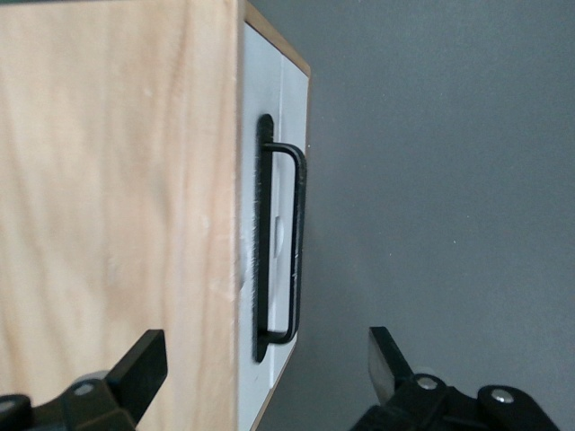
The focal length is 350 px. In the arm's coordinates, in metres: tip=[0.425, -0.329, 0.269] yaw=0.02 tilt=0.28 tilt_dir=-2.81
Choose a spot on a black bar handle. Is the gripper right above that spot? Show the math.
Black bar handle: at (296, 243)
Where the gripper would land: (340, 231)
Error right in the image ≈ -0.015 m
Error up in the image ≈ 0.024 m, ignoring height (the point only appears below the landing spot because of the viewpoint)
Image right, in the arm's axes = (cos(yaw), sin(yaw)) = (cos(0.02), sin(0.02)) = (1.000, 0.020)
Image up, in the arm's axes = (-sin(yaw), cos(yaw)) = (-0.020, 1.000)
Move = error right * image right + error up * image up = -0.015 * (1.000, 0.020) + 0.024 * (-0.020, 1.000) = (-0.015, 0.024) m
New position = tip + move = (0.425, -0.329) + (-0.015, 0.024) = (0.410, -0.305) m
Distance to move = sqrt((-0.015)^2 + 0.024^2) = 0.028 m
Lined up (within 0.02 m)? 0.028 >= 0.02, so no
